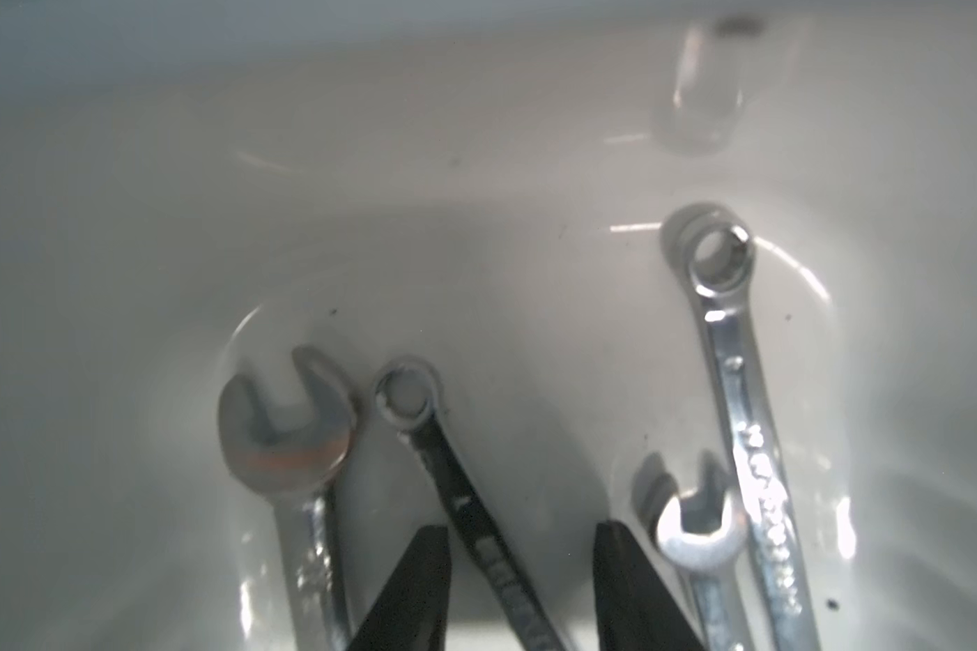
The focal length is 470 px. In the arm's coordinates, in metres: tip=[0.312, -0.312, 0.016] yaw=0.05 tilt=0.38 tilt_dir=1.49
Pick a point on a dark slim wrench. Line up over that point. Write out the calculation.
Dark slim wrench: pixel (447, 491)
Where the gripper would land: (522, 527)
Gap right in the image ≈ -0.015 m
Gap up in the image ≈ 0.008 m
Image right, in the arm's axes = (cos(yaw), sin(yaw)) = (cos(0.05), sin(0.05)) = (0.999, 0.050)
Image up, in the arm's axes = (-sin(yaw), cos(yaw)) = (-0.050, 0.999)
Move = gap right × image right + gap up × image up = -0.015 × (0.999, 0.050) + 0.008 × (-0.050, 0.999) = (-0.015, 0.007) m
New position = tip + move = (0.312, -0.312) + (-0.015, 0.007) = (0.297, -0.305) m
Length of the move = √((-0.015)² + 0.007²) = 0.017 m
Already lined up (within 0.02 m)? 0.017 < 0.02, so yes
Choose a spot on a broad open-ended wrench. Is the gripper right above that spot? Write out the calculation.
Broad open-ended wrench: pixel (283, 432)
Where the gripper would land: (522, 527)
Gap right in the image ≈ -0.046 m
Gap up in the image ≈ 0.020 m
Image right, in the arm's axes = (cos(yaw), sin(yaw)) = (cos(0.05), sin(0.05)) = (0.999, 0.050)
Image up, in the arm's axes = (-sin(yaw), cos(yaw)) = (-0.050, 0.999)
Move = gap right × image right + gap up × image up = -0.046 × (0.999, 0.050) + 0.020 × (-0.050, 0.999) = (-0.047, 0.018) m
New position = tip + move = (0.312, -0.312) + (-0.047, 0.018) = (0.265, -0.294) m
Length of the move = √((-0.047)² + 0.018²) = 0.050 m
Lined up (within 0.02 m)? 0.050 ≥ 0.02, so no
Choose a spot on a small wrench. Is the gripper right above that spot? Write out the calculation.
Small wrench: pixel (695, 531)
Where the gripper would land: (522, 527)
Gap right in the image ≈ 0.035 m
Gap up in the image ≈ -0.001 m
Image right, in the arm's axes = (cos(yaw), sin(yaw)) = (cos(0.05), sin(0.05)) = (0.999, 0.050)
Image up, in the arm's axes = (-sin(yaw), cos(yaw)) = (-0.050, 0.999)
Move = gap right × image right + gap up × image up = 0.035 × (0.999, 0.050) + (-0.001) × (-0.050, 0.999) = (0.035, 0.001) m
New position = tip + move = (0.312, -0.312) + (0.035, 0.001) = (0.347, -0.311) m
Length of the move = √(0.035² + 0.001²) = 0.035 m
Lined up (within 0.02 m)? 0.035 ≥ 0.02, so no
